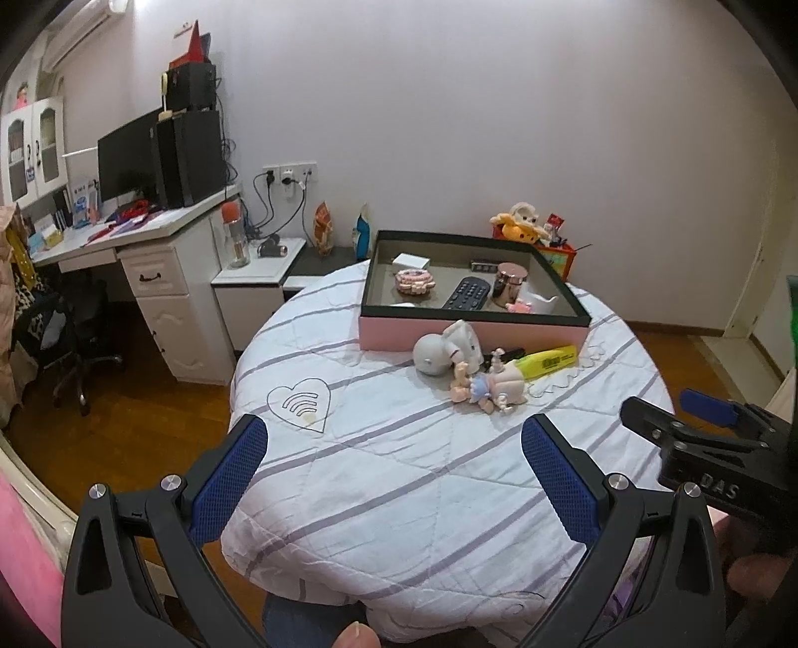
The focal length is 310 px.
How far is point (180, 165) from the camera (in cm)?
79.2
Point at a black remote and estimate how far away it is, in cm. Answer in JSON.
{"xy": [469, 295], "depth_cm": 41.5}
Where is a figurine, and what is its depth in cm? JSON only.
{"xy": [436, 352], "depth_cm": 30.1}
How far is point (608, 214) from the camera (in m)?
1.19
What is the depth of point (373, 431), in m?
0.26
